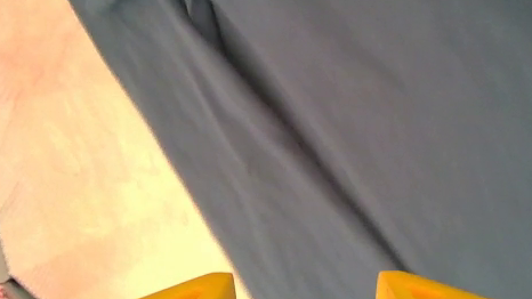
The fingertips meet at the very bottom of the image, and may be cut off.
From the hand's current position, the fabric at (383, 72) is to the right.
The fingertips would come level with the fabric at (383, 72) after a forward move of 0.099 m.
